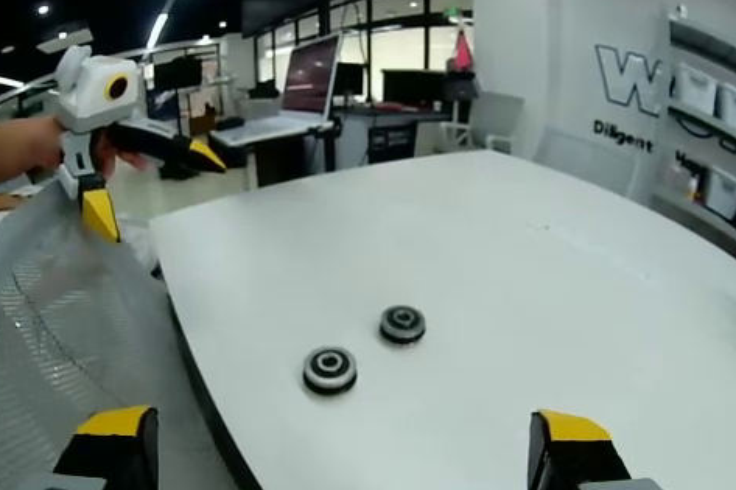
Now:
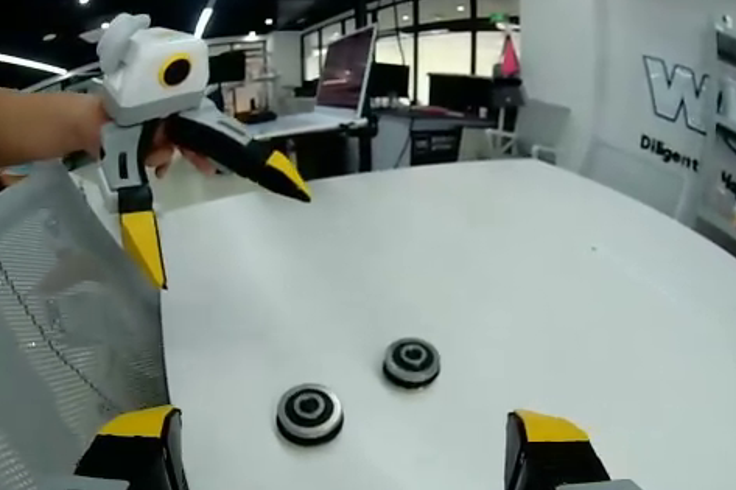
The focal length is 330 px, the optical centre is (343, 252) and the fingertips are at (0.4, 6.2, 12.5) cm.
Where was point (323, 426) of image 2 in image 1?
[342, 377]
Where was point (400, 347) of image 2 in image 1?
[392, 312]
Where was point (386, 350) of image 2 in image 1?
[381, 315]
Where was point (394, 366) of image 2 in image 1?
[389, 326]
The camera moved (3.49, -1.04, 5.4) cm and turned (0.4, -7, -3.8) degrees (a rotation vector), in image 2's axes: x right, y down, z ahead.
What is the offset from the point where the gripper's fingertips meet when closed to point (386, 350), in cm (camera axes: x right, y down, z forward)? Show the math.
In image 1: (381, 315)
Lens distortion: small
With the camera's turn undone = (381, 315) rotated by (-0.4, 7, 3.8) degrees = (418, 323)
Parallax in x = 418 − 386 = 32 px
Pixels from centre = 418 − 343 = 75 px
Depth = (focal length × move right − pixels from centre × move ahead) / parallax = (330 × 3.49 − 75 × 5.4) / 32 = (1151.7 − 405) / 32 = 746.7 / 32 = 23.3 cm
Right of the camera ≈ 3.2 cm
Down from the camera ≈ 7.2 cm
Offset = (right, down, depth) − fingertips = (3.2, 7.2, 23.3) − (0.4, 6.2, 12.5) = (2.8, 1.0, 10.8) cm
If I closed now, would that point be between the fingertips? no
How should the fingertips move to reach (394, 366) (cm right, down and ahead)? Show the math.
In image 1: (389, 326)
Lens distortion: small
With the camera's turn undone = (389, 326) rotated by (-0.4, 7, 3.8) degrees = (426, 335)
Parallax in x = 426 − 394 = 32 px
Pixels from centre = 426 − 343 = 83 px
Depth = (focal length × move right − pixels from centre × move ahead) / parallax = (330 × 3.49 − 83 × 5.4) / 32 = (1151.7 − 448.2) / 32 = 703.5 / 32 = 22.0 cm
Right of the camera ≈ 3.6 cm
Down from the camera ≈ 8.0 cm
Offset = (right, down, depth) − fingertips = (3.6, 8.0, 22.0) − (0.4, 6.2, 12.5) = (3.2, 1.8, 9.5) cm
If I closed now, would that point be between the fingertips? no
